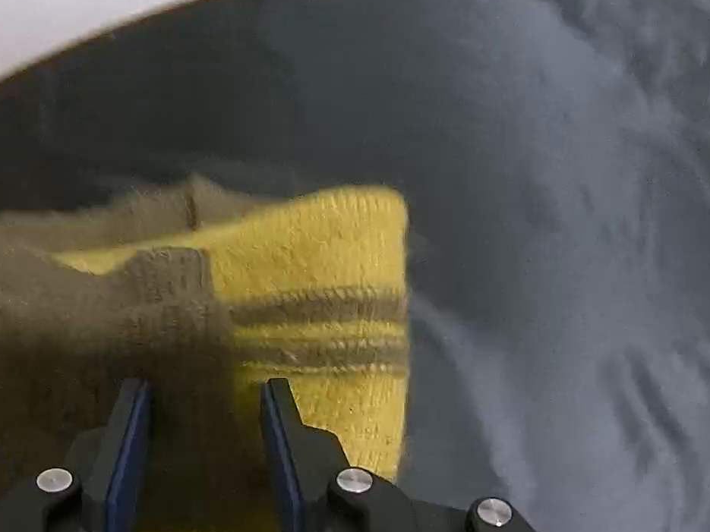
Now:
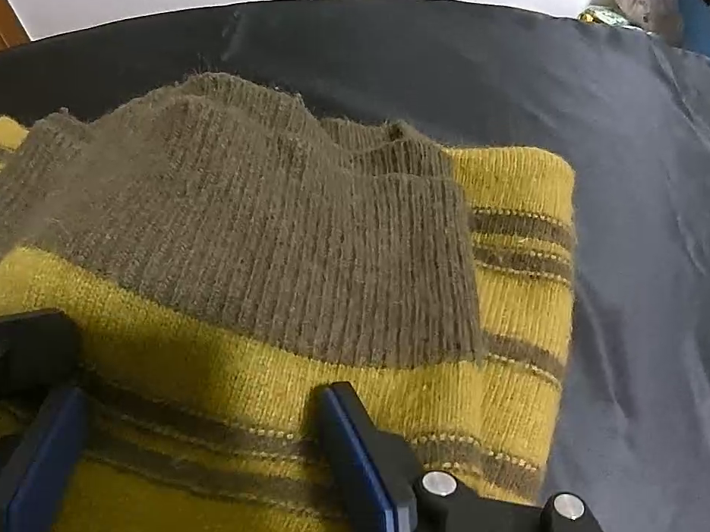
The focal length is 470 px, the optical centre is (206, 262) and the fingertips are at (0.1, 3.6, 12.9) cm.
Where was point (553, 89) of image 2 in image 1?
[406, 61]
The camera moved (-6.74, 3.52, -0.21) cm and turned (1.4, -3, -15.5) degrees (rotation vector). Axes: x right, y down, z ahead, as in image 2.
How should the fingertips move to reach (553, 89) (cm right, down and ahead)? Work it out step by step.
In image 1: (406, 61)
Lens distortion: too large to triangulate
Depth by eye ≈ 20.3 cm
Right of the camera ≈ 20.2 cm
Down from the camera ≈ -10.0 cm
From the fingertips = (right, down, depth) - fingertips = (20.2, -10.0, 20.3) - (0.1, 3.6, 12.9) = (20.1, -13.6, 7.4) cm
Between the fingers? no
